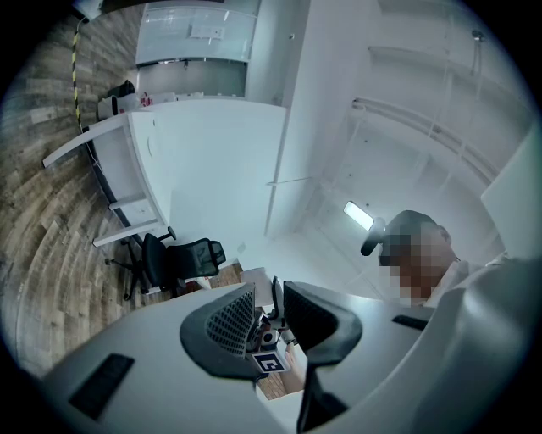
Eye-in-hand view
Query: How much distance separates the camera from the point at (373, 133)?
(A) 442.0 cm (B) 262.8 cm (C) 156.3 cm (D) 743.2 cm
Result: C
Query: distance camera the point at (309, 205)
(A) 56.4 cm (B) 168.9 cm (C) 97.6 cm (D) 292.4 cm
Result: D
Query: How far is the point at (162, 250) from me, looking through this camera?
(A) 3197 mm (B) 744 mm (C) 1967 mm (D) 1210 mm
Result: D
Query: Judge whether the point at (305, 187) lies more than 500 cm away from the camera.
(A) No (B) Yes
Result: A
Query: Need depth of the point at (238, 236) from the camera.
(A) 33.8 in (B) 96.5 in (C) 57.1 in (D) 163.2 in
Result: B
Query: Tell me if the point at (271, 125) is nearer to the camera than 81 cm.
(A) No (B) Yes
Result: A
